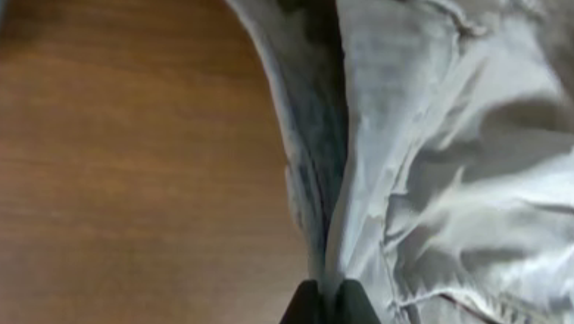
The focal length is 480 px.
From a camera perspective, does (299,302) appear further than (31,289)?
No

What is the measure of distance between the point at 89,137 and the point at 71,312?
0.323 ft

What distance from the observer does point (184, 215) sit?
289 mm

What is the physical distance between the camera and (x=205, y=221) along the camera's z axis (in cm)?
29.4

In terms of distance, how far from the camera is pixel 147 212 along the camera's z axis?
28.3cm

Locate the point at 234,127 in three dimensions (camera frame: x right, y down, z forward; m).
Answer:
(-0.030, -0.021, 0.288)

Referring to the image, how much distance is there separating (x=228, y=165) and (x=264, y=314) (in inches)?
4.01

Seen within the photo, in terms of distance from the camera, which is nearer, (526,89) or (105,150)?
(105,150)

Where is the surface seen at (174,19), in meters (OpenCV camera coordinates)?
(-0.061, -0.078, 0.267)

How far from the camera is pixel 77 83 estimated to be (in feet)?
0.849

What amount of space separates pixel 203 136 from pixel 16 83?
0.316 feet

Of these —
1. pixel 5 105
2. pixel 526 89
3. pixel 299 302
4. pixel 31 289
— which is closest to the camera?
pixel 299 302

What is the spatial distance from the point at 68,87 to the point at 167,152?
60 mm

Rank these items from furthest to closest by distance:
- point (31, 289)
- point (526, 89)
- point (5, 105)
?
point (526, 89), point (31, 289), point (5, 105)

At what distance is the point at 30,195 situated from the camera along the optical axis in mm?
263

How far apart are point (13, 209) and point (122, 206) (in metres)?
0.052

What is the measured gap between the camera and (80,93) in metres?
0.260

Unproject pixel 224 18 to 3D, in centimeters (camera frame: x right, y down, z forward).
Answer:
(-3.5, -8.2, 27.4)

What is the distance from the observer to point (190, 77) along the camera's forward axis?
0.903 ft

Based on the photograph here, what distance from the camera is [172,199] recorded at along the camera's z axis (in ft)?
0.937

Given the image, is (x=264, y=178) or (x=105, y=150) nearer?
(x=105, y=150)

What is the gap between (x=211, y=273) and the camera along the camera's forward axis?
0.301 meters

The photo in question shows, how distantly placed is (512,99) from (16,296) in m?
0.315
